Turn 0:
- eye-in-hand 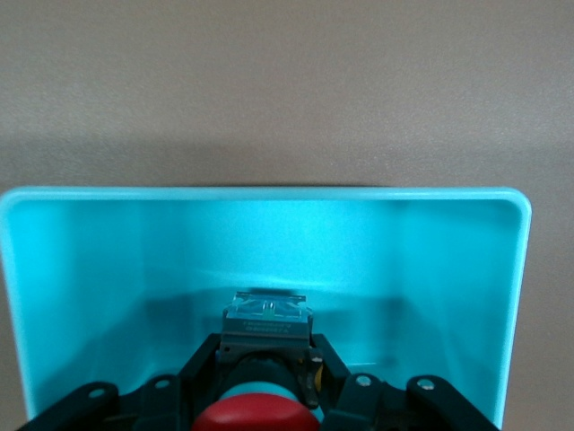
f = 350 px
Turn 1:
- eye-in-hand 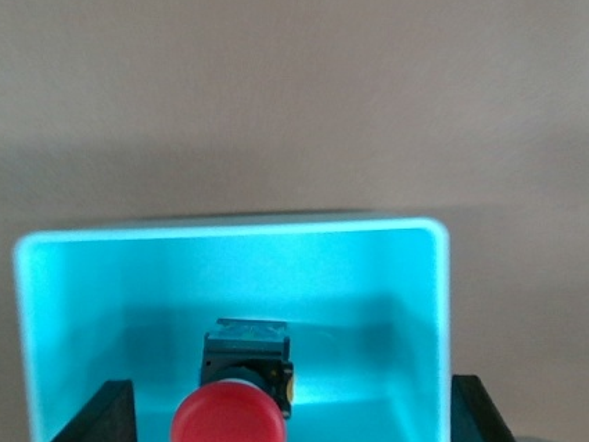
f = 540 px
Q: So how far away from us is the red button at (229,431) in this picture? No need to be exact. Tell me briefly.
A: 18 cm or so.
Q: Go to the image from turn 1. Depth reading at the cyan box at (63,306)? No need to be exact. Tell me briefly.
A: Looks like 21 cm.
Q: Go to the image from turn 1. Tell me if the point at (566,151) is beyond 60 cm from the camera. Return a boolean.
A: false
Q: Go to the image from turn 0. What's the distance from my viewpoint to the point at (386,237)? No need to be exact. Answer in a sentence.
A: The camera is 17 cm from the point at (386,237).
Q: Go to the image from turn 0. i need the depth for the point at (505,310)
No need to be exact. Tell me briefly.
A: 11 cm, roughly.
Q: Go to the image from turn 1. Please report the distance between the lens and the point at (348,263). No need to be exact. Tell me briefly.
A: Approximately 26 cm.
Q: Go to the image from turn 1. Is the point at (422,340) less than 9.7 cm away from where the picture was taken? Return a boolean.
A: false
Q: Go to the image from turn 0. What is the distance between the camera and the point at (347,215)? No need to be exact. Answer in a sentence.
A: The depth is 17 cm.
